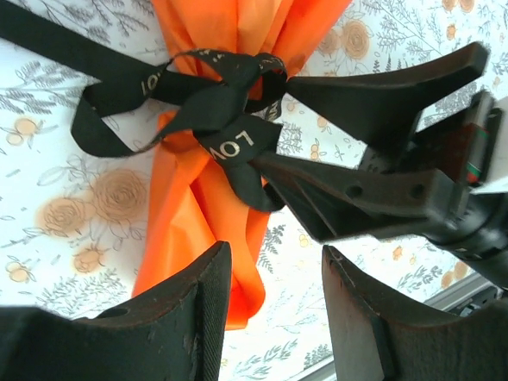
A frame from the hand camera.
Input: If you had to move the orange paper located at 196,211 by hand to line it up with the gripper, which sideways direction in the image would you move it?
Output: right
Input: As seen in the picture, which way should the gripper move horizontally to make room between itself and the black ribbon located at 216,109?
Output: right
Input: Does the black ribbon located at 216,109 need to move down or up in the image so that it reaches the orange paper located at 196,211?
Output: down
